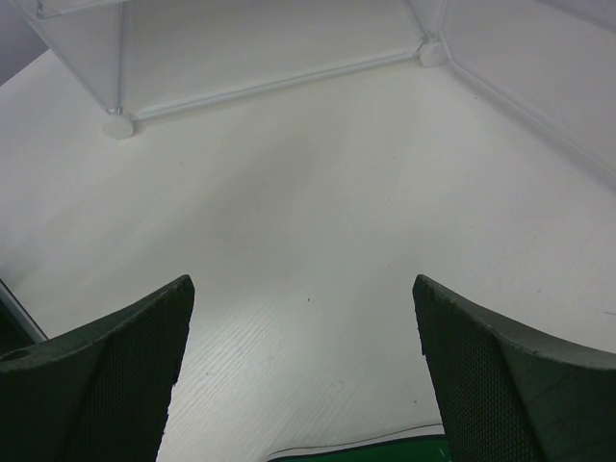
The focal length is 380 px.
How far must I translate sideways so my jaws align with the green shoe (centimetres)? 9.7 centimeters to the right, approximately.
